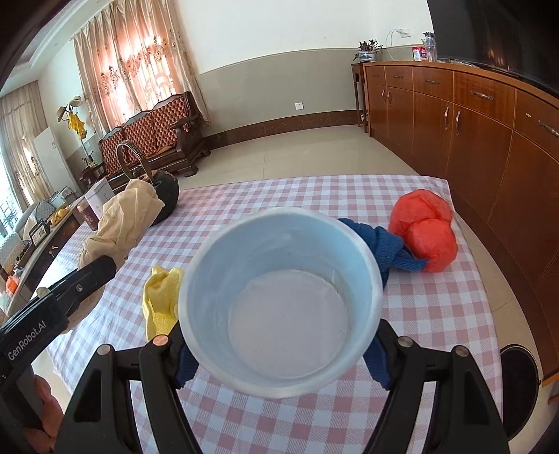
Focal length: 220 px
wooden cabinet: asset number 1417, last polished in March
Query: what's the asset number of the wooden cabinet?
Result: The wooden cabinet's asset number is 1417.
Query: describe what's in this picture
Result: Black grippers are at a checked-cloth table in a room, with a pale round bowl in front, a crumpled beige item at left, and yellow, blue and red crumpled items on the table.
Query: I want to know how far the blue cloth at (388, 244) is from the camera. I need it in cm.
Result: ~19.4 cm.
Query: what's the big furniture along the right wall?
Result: wooden cabinets
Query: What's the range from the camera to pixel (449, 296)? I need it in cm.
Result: ~16.6 cm.
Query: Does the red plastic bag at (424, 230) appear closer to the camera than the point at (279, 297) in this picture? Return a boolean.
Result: False
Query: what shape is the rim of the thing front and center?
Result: It's round.
